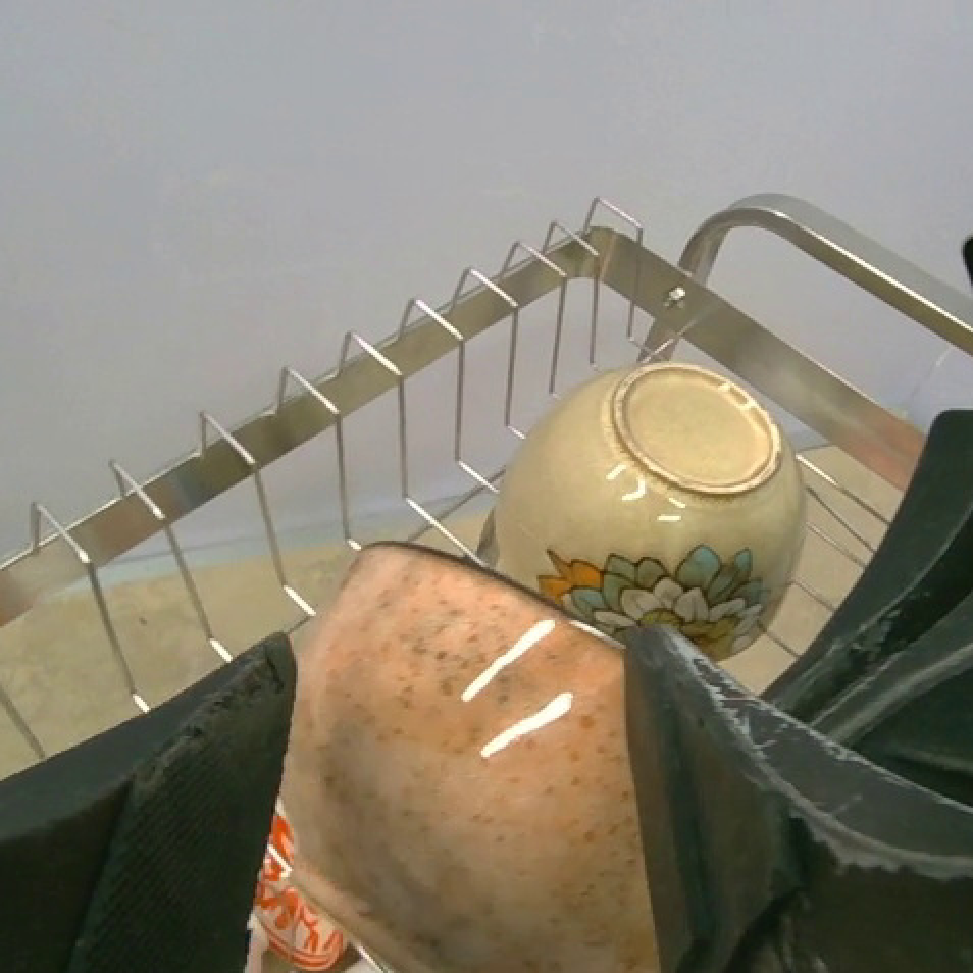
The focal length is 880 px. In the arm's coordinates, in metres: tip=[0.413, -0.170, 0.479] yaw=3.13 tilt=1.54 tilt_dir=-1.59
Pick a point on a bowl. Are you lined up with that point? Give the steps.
Bowl: pixel (459, 804)
Spot straight below the gripper: (468, 664)
Gap right in the image ≈ 0.000 m
Gap up in the image ≈ -0.021 m
Image right, in the arm's axes = (cos(yaw), sin(yaw)) = (cos(3.13), sin(3.13)) = (-1.000, 0.012)
Image up, in the arm's axes = (-sin(yaw), cos(yaw)) = (-0.012, -1.000)
Move = gap right · image right + gap up · image up = 0.000 · (-1.000, 0.012) + (-0.021) · (-0.012, -1.000) = (0.000, 0.021) m
Goal = tip + move = (0.413, -0.170) + (0.000, 0.021) = (0.413, -0.149) m
Length of the move = √(0.000² + 0.021²) = 0.021 m
Lined up (within 0.02 m)? 0.021 ≥ 0.02, so no
